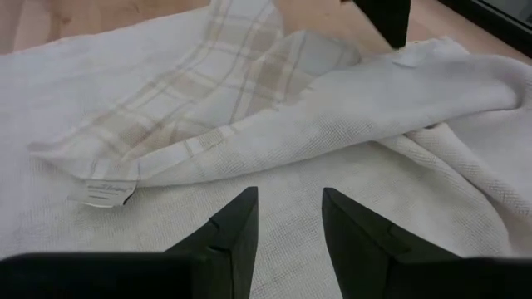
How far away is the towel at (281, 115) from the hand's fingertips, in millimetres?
~114 mm
